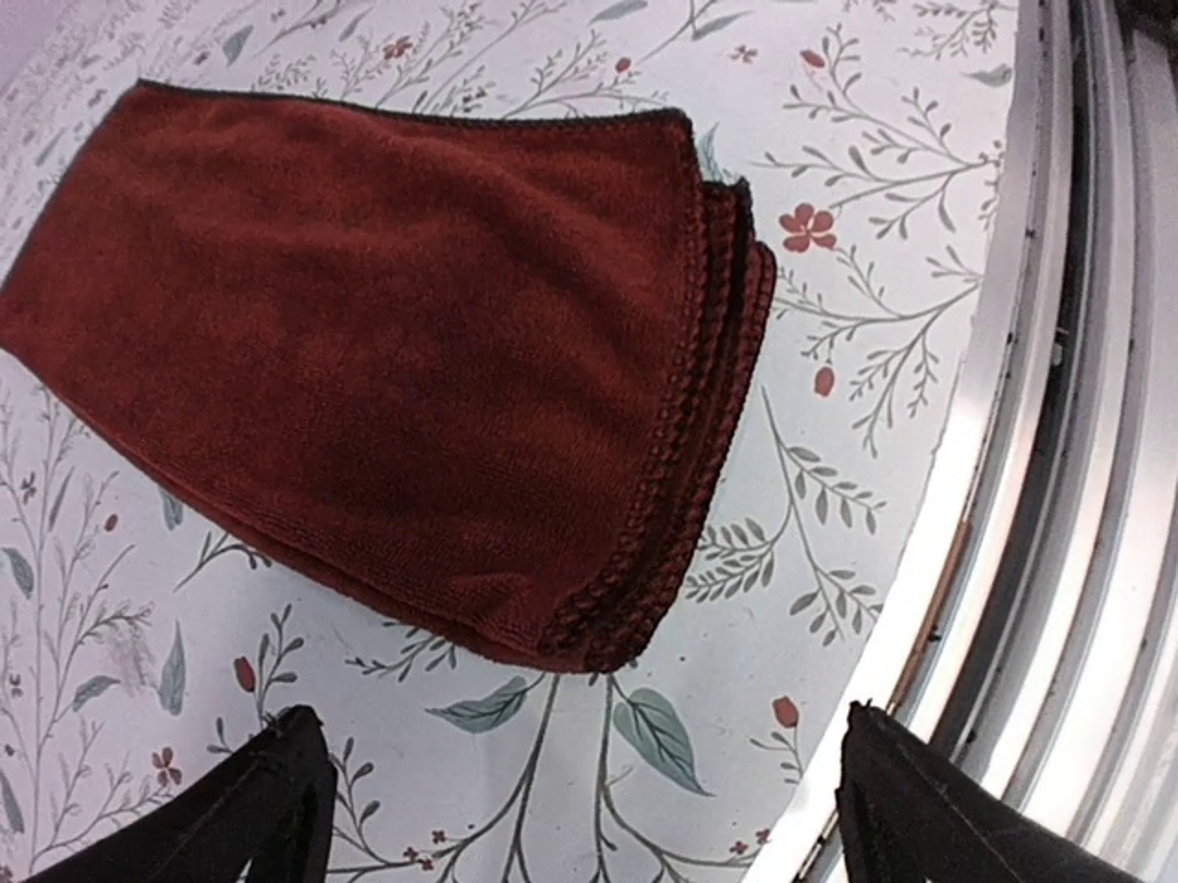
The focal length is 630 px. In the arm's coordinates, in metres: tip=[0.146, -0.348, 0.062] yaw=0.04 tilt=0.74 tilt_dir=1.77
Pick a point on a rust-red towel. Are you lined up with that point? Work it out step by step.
Rust-red towel: pixel (438, 357)
Spot straight below the gripper: (620, 700)
Gap right in the image ≈ -0.045 m
Gap up in the image ≈ 0.089 m
Image right, in the arm's axes = (cos(yaw), sin(yaw)) = (cos(0.04), sin(0.04)) = (0.999, 0.040)
Image up, in the arm's axes = (-sin(yaw), cos(yaw)) = (-0.040, 0.999)
Move = gap right × image right + gap up × image up = -0.045 × (0.999, 0.040) + 0.089 × (-0.040, 0.999) = (-0.049, 0.087) m
New position = tip + move = (0.146, -0.348) + (-0.049, 0.087) = (0.097, -0.261) m
Length of the move = √((-0.049)² + 0.087²) = 0.100 m
Lined up (within 0.02 m)? 0.100 ≥ 0.02, so no
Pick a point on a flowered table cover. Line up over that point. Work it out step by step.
Flowered table cover: pixel (153, 635)
Spot straight below the gripper: (620, 700)
Gap right in the image ≈ -0.158 m
Gap up in the image ≈ 0.006 m
Image right, in the arm's axes = (cos(yaw), sin(yaw)) = (cos(0.04), sin(0.04)) = (0.999, 0.040)
Image up, in the arm's axes = (-sin(yaw), cos(yaw)) = (-0.040, 0.999)
Move = gap right × image right + gap up × image up = -0.158 × (0.999, 0.040) + 0.006 × (-0.040, 0.999) = (-0.158, 0.000) m
New position = tip + move = (0.146, -0.348) + (-0.158, 0.000) = (-0.012, -0.348) m
Length of the move = √((-0.158)² + 0.000²) = 0.158 m
Lined up already (within 0.02 m)? 0.158 ≥ 0.02, so no
